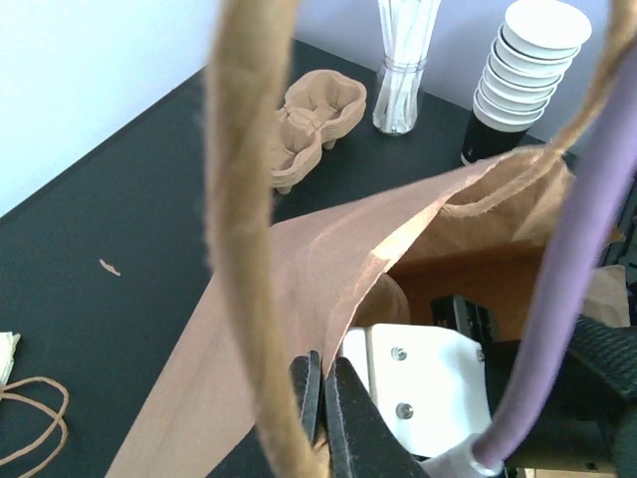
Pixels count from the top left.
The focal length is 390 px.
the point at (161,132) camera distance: 0.64 m
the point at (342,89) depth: 0.59 m
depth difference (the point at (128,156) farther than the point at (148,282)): 0.11 m
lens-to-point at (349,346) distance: 0.14 m
